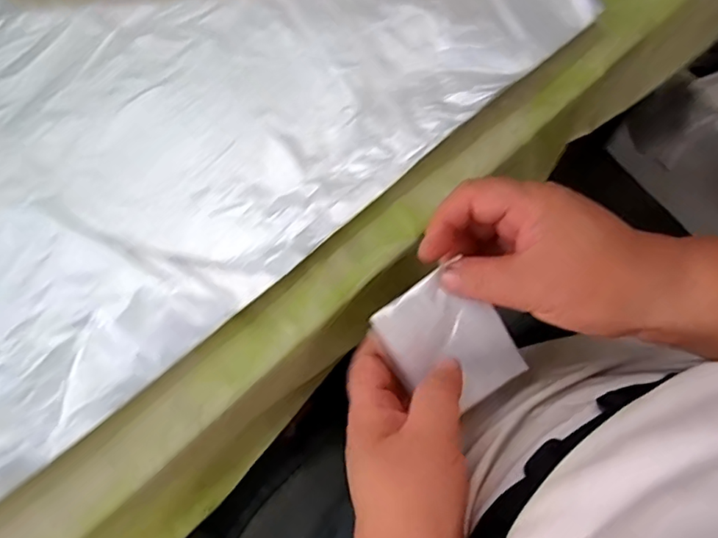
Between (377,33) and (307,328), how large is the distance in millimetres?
213

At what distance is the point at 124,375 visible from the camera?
320mm

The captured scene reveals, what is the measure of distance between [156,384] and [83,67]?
0.728 feet

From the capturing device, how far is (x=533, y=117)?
14.85 inches

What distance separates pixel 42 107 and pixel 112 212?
0.093 meters

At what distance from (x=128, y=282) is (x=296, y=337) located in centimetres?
10.6

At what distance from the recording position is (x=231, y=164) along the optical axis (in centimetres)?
35.7

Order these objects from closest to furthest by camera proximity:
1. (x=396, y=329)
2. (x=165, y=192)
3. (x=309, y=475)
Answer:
(x=396, y=329) < (x=165, y=192) < (x=309, y=475)

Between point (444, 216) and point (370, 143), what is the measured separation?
0.304 feet

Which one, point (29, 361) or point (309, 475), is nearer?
point (29, 361)

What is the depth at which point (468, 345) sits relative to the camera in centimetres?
31.9

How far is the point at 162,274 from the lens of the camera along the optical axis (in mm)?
333

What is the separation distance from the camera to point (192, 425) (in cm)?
32.5

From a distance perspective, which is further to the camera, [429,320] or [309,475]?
[309,475]

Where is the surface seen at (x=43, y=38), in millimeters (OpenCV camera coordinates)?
(-218, -160, 377)

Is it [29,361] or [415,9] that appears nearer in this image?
[29,361]

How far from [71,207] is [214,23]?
0.523 feet

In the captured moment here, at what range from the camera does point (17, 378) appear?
0.314m

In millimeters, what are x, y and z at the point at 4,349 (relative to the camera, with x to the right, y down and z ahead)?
(-203, 46, 319)

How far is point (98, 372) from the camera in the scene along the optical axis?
31.9 centimetres

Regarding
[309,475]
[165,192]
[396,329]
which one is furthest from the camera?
[309,475]

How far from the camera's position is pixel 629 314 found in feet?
0.880

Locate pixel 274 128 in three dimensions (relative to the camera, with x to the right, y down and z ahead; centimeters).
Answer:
(-5.6, -9.4, 36.1)
